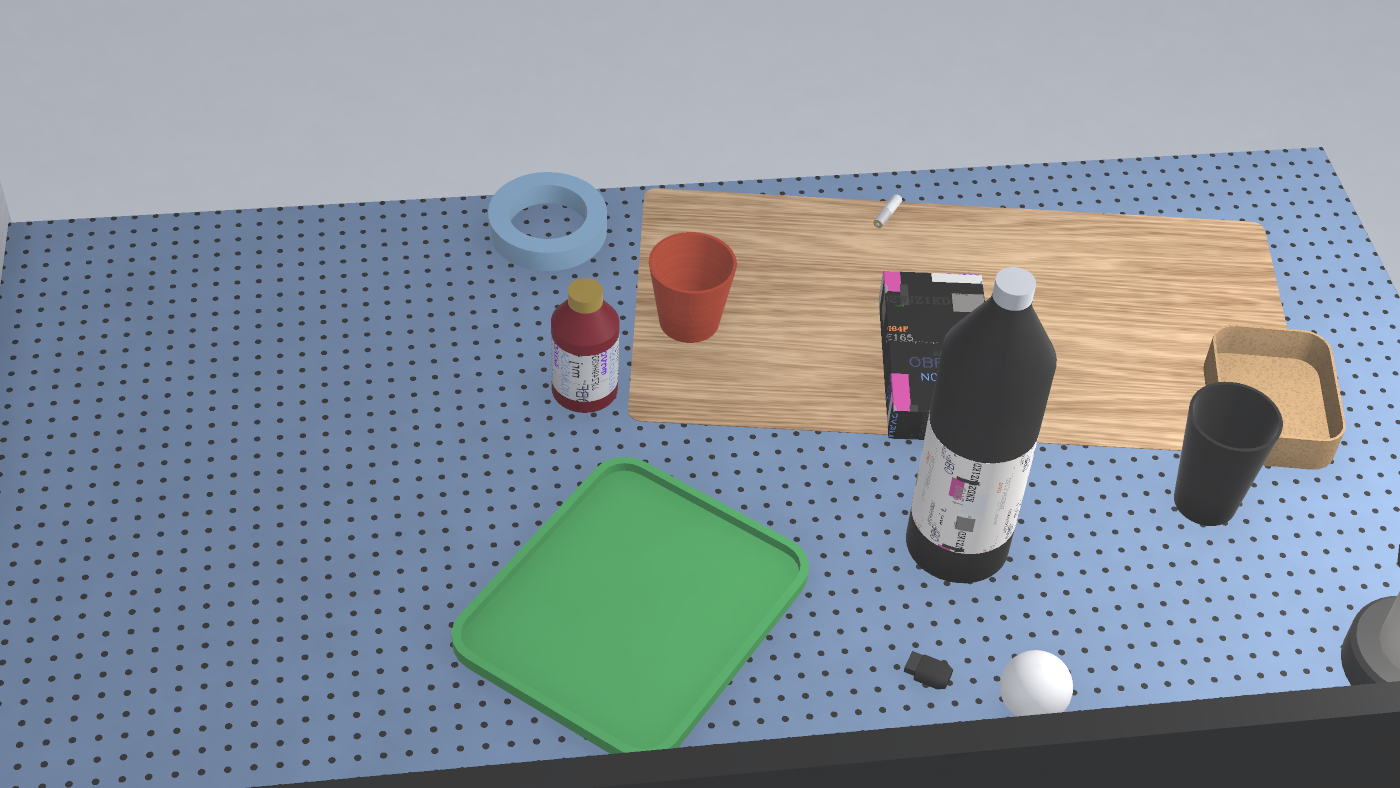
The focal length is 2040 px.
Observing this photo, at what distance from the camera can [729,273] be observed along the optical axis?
1.858 metres

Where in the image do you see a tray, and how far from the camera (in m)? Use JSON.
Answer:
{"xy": [631, 608], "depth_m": 1.673}

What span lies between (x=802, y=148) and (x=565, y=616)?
177.4cm

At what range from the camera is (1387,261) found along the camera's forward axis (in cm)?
320.1

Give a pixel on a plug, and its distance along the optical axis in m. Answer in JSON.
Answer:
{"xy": [928, 670], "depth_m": 1.633}

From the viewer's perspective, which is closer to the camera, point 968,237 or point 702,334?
point 702,334

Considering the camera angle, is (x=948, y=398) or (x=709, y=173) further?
(x=709, y=173)

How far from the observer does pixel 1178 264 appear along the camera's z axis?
1981 mm

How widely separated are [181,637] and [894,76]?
2095mm

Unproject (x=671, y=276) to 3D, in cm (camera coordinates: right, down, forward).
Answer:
(-2.6, -10.9, 189.0)

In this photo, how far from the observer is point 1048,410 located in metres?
1.844

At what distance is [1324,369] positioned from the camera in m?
1.869

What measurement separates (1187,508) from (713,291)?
454 mm

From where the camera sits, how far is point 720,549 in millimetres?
1718

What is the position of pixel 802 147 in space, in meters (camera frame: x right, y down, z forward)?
(0.166, -0.400, 3.320)

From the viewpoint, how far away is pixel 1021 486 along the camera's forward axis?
1641mm

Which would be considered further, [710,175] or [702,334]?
[710,175]

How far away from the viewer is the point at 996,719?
3.741ft

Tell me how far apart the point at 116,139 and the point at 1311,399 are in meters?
2.078
